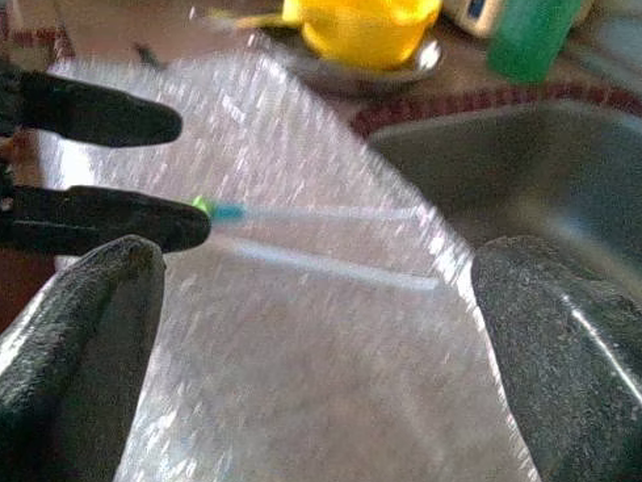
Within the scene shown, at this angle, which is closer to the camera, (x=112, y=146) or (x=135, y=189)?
(x=112, y=146)

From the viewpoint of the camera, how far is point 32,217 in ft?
0.567

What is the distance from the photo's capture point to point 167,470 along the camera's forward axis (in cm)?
18.4

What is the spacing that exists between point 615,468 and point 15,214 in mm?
176

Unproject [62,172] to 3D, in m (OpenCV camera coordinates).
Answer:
(-0.152, -0.040, 0.301)

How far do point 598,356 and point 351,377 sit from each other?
0.146 meters

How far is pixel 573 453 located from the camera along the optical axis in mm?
73

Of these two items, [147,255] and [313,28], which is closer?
[147,255]

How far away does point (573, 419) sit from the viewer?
0.073 metres

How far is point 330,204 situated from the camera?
0.284m

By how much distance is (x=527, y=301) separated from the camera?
0.277 feet

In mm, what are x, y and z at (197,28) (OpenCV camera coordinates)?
(-118, -202, 493)

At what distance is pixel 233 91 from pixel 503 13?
264 millimetres

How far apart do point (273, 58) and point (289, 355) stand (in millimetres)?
283

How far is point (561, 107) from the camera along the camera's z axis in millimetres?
507

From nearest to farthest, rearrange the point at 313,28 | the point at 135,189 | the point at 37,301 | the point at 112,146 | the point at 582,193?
the point at 37,301 → the point at 112,146 → the point at 135,189 → the point at 313,28 → the point at 582,193

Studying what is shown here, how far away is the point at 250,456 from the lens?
18.4 centimetres

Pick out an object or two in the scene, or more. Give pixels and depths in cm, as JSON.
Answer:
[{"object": "sticks", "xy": [326, 267], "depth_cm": 24.9}]
